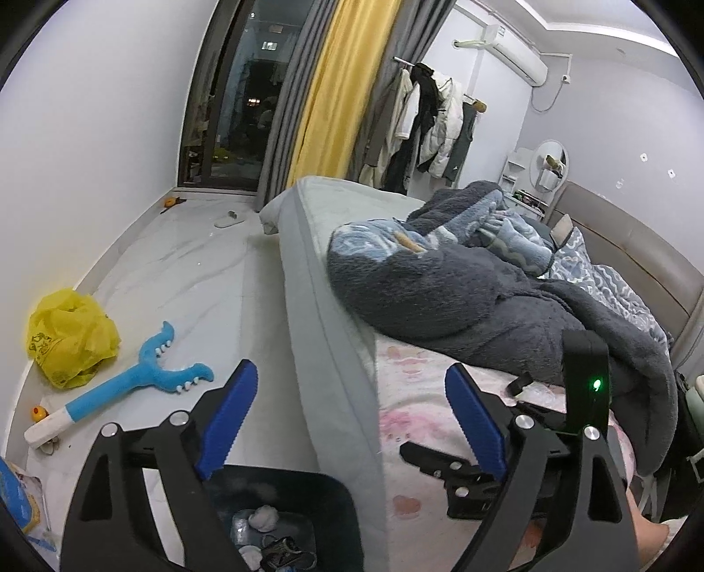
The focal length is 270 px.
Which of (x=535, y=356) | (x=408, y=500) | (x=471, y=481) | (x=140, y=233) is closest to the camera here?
(x=471, y=481)

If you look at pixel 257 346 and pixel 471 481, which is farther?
pixel 257 346

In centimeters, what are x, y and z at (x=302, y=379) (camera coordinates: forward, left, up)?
(52.4, 9.7, -17.8)

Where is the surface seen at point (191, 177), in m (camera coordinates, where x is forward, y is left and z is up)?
(1.866, 1.346, 0.968)

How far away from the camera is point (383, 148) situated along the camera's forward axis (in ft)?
5.244

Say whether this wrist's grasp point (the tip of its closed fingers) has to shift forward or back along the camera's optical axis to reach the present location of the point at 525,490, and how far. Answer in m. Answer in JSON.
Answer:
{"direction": "back", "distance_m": 0.088}

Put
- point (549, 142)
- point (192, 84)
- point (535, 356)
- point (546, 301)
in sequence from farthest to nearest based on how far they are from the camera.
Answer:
1. point (549, 142)
2. point (192, 84)
3. point (546, 301)
4. point (535, 356)

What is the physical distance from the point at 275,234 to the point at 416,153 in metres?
1.169

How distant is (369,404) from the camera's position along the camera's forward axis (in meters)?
0.293

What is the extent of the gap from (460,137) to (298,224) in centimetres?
167.5

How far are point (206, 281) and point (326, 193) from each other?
61.3 cm

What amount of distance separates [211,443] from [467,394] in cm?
9.2

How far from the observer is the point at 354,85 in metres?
1.470

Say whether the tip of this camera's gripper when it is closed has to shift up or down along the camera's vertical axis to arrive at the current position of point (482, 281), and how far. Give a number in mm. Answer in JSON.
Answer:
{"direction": "up", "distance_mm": 48}

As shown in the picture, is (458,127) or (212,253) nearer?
(212,253)

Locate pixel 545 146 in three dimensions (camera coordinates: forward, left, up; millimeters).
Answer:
(1789, -1869, 1384)

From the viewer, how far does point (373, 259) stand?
0.356 metres

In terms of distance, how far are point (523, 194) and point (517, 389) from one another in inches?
96.13

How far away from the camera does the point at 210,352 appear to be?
0.754m

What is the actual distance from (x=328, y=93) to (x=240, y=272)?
4.290 feet

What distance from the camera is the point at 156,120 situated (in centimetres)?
104.4

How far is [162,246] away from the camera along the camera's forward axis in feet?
3.775

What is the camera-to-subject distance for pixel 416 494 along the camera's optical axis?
0.647ft

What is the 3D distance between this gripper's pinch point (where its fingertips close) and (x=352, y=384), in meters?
0.223

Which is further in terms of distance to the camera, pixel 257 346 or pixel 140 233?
pixel 140 233

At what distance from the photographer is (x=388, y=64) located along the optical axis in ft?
4.570

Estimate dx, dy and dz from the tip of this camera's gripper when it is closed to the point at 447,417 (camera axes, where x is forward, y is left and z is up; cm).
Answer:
(12.3, -10.4, -9.9)
